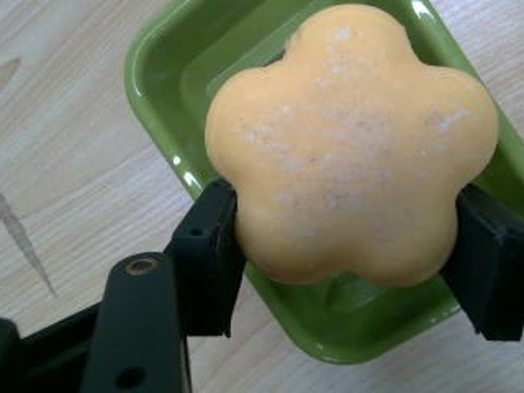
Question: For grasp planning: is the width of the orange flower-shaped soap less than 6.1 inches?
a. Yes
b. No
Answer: a. Yes

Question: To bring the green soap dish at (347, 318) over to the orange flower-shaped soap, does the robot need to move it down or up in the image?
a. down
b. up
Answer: b. up

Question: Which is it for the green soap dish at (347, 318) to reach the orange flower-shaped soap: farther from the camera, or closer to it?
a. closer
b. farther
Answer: a. closer

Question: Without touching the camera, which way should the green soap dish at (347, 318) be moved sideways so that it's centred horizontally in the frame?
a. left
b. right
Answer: a. left

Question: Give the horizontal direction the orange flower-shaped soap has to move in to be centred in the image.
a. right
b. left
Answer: b. left

